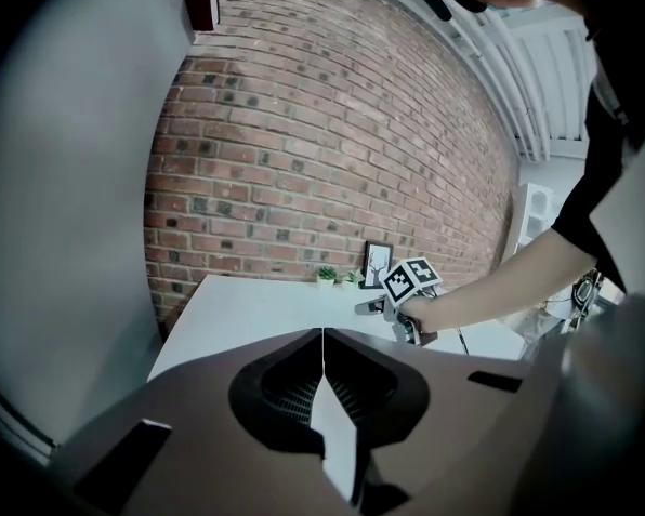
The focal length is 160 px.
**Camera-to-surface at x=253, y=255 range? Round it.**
0.53 m

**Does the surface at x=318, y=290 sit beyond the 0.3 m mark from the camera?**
Yes

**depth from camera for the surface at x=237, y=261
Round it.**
0.51 m

